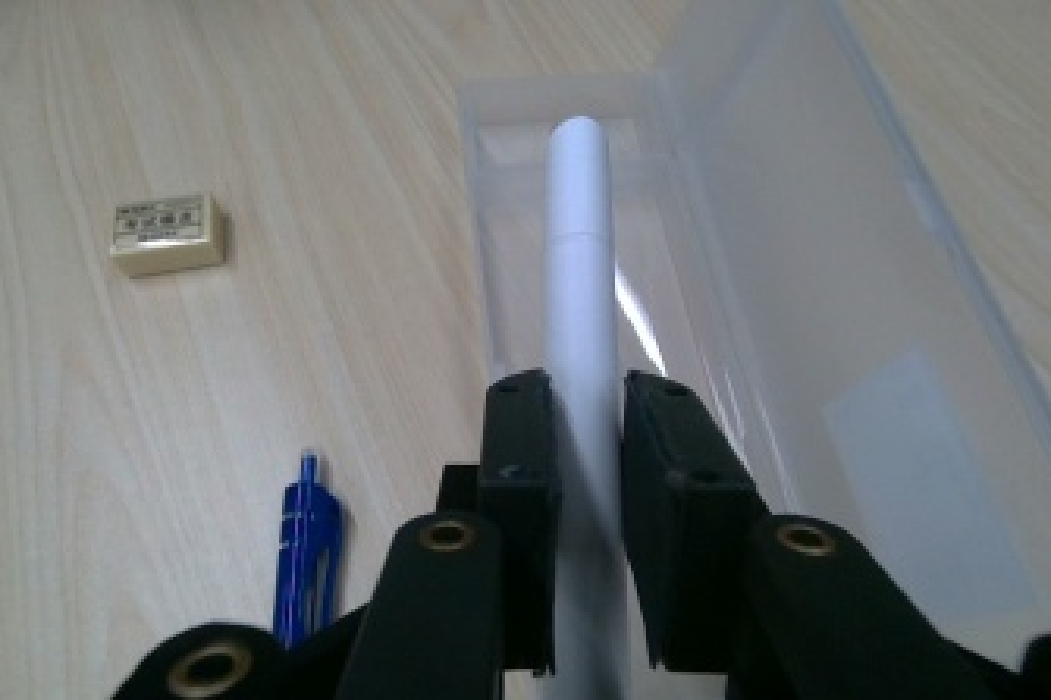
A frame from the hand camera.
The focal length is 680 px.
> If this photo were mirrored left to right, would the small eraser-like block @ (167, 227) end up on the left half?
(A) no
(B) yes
A
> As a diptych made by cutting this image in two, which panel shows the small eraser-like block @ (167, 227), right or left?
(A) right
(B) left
B
